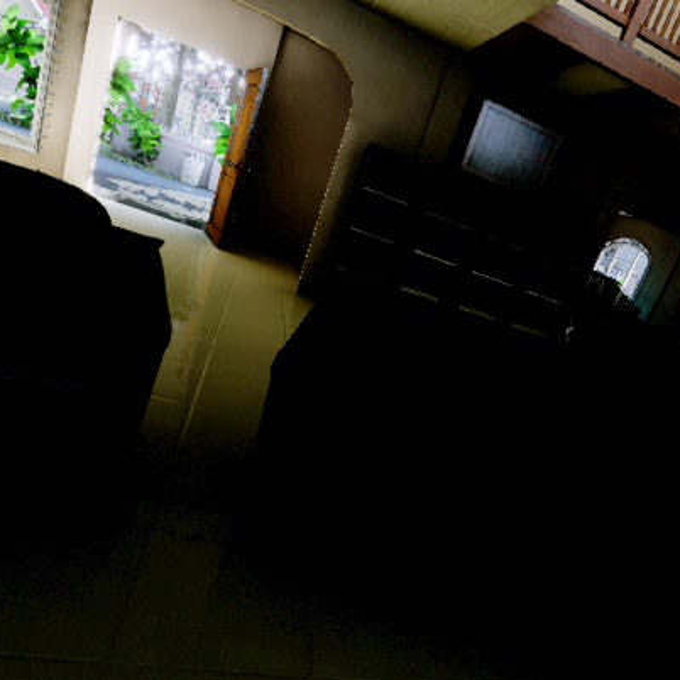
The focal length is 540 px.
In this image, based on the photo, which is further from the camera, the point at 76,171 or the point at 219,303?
the point at 76,171

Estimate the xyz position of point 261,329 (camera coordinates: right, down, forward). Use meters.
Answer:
(-0.58, -0.06, 4.32)

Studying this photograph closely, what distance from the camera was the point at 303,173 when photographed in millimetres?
7748

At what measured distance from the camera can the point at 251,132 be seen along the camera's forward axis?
21.8 ft

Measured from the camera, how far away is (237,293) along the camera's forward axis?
5.15m

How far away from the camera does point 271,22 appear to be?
7.17 meters

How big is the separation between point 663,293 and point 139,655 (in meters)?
10.9

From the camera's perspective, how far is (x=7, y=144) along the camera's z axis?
733cm

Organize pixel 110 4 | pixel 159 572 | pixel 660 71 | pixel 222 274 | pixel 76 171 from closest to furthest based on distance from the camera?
pixel 159 572 < pixel 660 71 < pixel 222 274 < pixel 110 4 < pixel 76 171

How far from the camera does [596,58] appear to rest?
4.25m

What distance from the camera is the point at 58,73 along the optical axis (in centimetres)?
718

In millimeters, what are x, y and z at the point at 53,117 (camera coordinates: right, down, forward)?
(-3400, -2651, 7308)

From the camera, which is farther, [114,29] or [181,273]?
[114,29]

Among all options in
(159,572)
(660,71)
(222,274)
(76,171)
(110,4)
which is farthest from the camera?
(76,171)

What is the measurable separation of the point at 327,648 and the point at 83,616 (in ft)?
2.10

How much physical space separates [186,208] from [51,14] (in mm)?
5358

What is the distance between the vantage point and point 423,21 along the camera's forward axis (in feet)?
16.6

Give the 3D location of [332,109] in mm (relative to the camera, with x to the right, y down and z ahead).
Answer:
(-38, -3042, 7547)

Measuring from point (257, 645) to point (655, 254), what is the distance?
1129cm

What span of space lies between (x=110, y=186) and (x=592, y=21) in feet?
30.2

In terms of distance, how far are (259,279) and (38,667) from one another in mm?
4983

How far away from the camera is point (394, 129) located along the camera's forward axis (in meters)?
5.69
